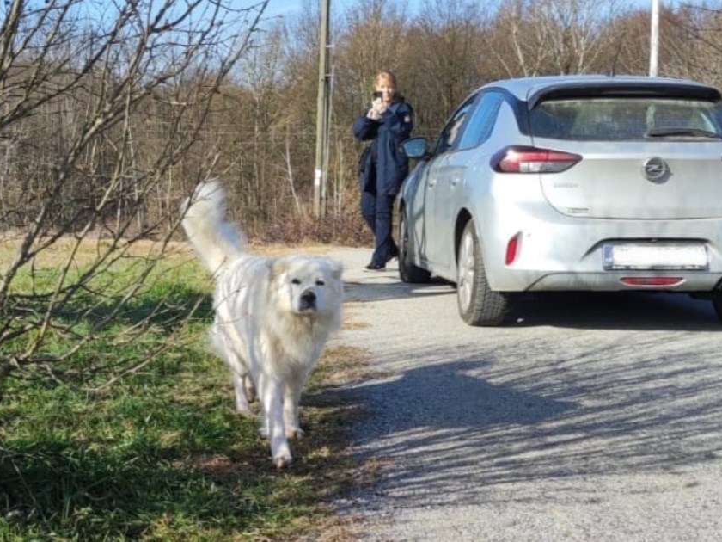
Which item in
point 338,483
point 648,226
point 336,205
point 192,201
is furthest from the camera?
point 336,205

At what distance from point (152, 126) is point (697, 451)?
2.49m

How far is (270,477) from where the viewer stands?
3.80 meters

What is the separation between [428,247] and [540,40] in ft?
89.3

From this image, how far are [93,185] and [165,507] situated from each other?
1057 mm

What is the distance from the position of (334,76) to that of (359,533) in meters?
26.2

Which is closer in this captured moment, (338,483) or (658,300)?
(338,483)

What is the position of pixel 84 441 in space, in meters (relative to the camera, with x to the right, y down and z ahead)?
(-1.10, 0.68, 4.12)

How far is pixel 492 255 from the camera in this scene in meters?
6.45

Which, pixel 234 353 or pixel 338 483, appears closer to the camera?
pixel 338 483

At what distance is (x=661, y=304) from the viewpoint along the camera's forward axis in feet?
26.7

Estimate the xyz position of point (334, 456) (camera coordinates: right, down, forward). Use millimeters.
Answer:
(-105, 747, 4141)

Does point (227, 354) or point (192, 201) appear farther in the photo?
point (227, 354)

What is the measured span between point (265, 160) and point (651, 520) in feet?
67.7

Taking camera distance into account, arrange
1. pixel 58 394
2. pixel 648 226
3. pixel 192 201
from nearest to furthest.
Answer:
pixel 192 201 < pixel 58 394 < pixel 648 226

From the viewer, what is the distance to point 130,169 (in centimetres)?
320

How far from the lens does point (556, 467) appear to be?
3943 mm

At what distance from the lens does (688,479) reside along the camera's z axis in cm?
378

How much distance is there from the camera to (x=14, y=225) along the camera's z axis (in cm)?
331

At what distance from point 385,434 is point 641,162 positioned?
276 cm

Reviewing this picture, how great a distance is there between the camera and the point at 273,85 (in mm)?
17717

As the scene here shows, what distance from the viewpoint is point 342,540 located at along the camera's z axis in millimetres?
3202

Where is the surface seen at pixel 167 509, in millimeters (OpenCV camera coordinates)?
(-623, 768, 3320)
